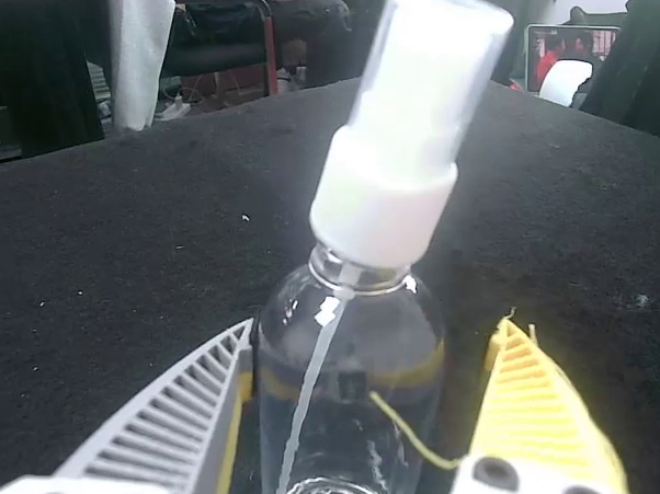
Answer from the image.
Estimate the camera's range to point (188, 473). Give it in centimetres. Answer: ~8 cm
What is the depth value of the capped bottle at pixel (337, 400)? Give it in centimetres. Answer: ~10 cm
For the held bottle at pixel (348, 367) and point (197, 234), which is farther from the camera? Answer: Point (197, 234)
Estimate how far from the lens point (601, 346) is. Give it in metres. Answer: ~0.23 m
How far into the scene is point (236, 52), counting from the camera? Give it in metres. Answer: ~1.52 m
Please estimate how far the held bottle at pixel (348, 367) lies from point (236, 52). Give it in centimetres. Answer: ~158 cm
